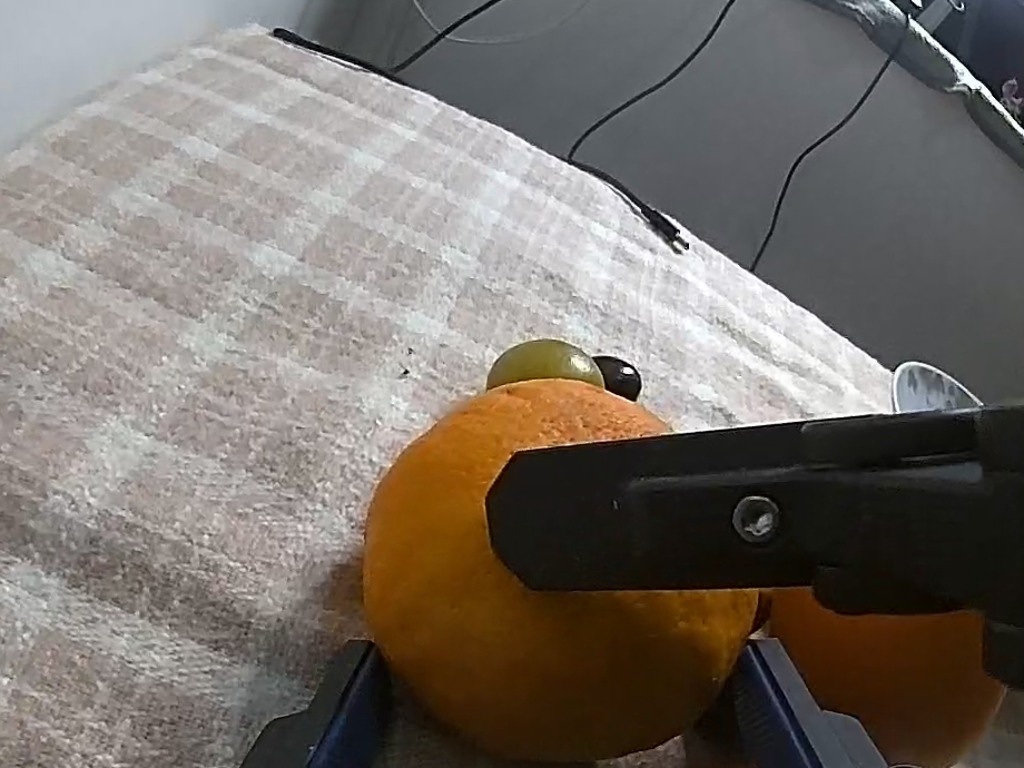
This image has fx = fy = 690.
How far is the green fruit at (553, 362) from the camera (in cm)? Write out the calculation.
True span ~ 2.6 cm
Endpoints: (493, 364), (594, 362)
Apparent span = sqrt((594 - 493)**2 + (364 - 362)**2) = 101 px
Depth = focal length * true span / apparent span = 690 * 2.6 / 101 = 17.8 cm
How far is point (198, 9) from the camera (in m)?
0.236
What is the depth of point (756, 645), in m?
0.112
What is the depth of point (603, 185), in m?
0.320
